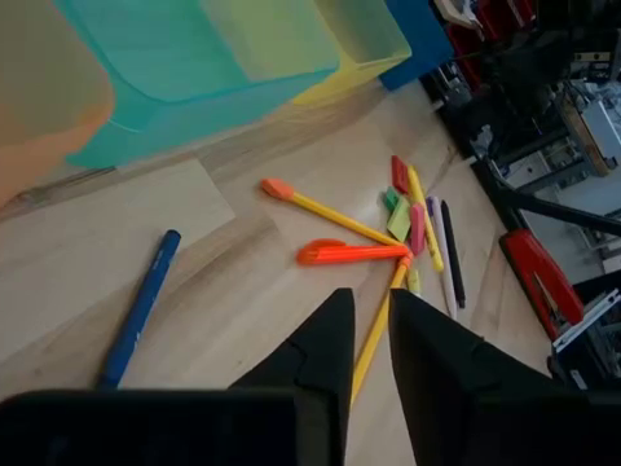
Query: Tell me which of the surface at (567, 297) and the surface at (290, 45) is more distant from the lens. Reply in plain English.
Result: Between the surface at (567, 297) and the surface at (290, 45), the object deeper in the scene is the surface at (567, 297).
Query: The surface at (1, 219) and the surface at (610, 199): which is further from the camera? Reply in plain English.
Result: From the camera's viewpoint, the farther of the surface at (1, 219) and the surface at (610, 199) is the surface at (610, 199).
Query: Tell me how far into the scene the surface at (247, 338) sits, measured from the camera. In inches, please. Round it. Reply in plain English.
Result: Looking through the camera, the surface at (247, 338) is about 9 inches away.
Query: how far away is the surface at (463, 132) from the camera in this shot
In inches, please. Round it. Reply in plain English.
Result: The surface at (463, 132) lies at roughly 27 inches from the camera.
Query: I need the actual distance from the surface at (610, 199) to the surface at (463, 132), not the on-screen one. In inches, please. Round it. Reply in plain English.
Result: The surface at (463, 132) lies at a distance from the surface at (610, 199) of about 170 inches.
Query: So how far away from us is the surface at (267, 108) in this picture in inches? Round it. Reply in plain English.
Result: The distance between the lens and the surface at (267, 108) is 12 inches.
